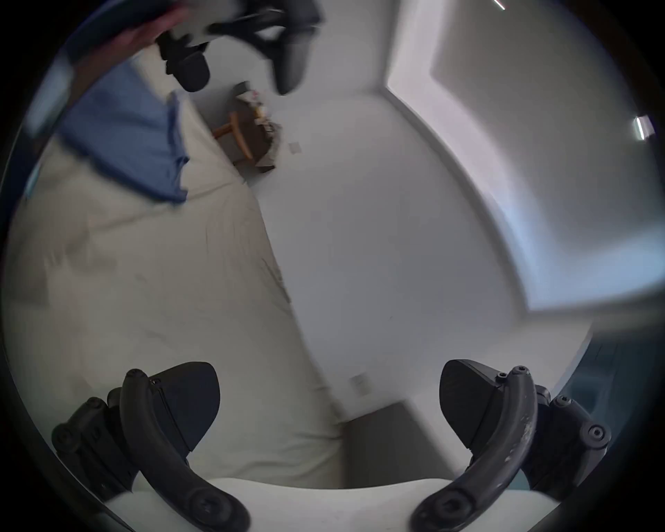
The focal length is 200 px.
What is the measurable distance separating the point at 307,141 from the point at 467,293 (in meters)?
2.119

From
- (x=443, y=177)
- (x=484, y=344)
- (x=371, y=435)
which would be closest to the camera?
(x=371, y=435)

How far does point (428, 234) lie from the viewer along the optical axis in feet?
4.944

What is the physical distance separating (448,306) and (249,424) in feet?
4.954

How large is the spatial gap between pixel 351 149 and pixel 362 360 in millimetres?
1913

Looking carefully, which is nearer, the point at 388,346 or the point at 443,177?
the point at 388,346

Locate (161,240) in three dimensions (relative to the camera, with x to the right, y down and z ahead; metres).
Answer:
(-0.447, -0.069, 0.384)

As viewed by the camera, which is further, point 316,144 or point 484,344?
point 316,144

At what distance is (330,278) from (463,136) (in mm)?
2082

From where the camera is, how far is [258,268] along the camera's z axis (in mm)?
1084

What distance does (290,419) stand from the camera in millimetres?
595

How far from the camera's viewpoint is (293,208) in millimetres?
1621

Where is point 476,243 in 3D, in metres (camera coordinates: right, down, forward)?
(1.302, -0.209, 1.467)

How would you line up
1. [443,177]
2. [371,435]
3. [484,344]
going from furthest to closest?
[443,177]
[484,344]
[371,435]

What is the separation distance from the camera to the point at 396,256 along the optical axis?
148.2 cm

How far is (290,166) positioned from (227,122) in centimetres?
116.4

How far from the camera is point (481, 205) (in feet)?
4.704

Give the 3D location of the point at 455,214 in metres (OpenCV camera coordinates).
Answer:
(1.132, -0.482, 1.537)

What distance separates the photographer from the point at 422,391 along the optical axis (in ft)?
4.065

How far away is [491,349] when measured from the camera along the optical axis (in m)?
1.254

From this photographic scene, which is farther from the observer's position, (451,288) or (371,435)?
(451,288)

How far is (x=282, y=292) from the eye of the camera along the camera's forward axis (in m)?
1.356

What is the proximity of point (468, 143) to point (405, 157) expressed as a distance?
0.796m
